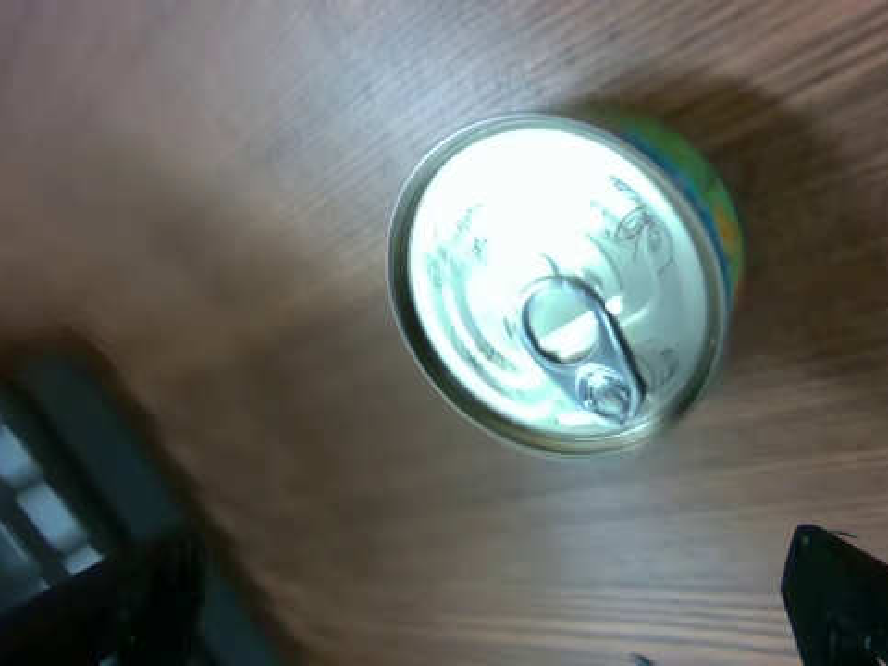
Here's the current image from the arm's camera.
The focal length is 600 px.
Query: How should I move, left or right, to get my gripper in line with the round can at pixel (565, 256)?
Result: Right
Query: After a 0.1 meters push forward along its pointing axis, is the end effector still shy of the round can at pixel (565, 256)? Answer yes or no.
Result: No
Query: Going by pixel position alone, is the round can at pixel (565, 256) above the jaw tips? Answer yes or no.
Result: Yes
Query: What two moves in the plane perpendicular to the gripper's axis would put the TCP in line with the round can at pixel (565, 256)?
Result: 0.014 meters right and 0.034 meters up
